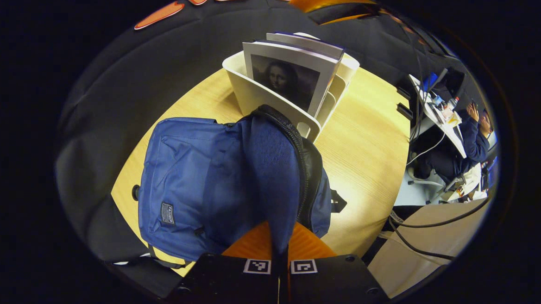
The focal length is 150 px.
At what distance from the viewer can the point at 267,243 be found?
89 millimetres

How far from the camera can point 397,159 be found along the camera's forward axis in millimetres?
324

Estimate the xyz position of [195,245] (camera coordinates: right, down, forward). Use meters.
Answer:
(-0.150, 0.206, 0.207)

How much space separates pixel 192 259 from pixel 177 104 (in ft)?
1.657

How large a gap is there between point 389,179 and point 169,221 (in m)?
0.550

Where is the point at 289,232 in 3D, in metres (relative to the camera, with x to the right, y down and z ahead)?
(0.014, 0.069, 0.096)

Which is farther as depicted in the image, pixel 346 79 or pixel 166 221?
pixel 346 79

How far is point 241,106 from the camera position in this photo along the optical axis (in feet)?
1.087

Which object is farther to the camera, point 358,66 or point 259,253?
point 358,66

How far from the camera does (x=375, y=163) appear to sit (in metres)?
0.326

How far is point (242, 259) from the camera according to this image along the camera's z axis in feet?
0.206

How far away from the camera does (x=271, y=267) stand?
5.7 cm

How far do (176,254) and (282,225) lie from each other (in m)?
0.285

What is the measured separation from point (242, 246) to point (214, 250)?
0.202 meters

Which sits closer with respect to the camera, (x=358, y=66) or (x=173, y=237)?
(x=173, y=237)

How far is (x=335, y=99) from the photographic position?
259 mm

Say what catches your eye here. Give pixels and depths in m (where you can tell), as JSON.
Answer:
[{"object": "wooden table", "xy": [373, 148], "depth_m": 0.342}, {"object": "schoolbag", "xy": [187, 180]}]

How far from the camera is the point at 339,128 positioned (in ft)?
1.204
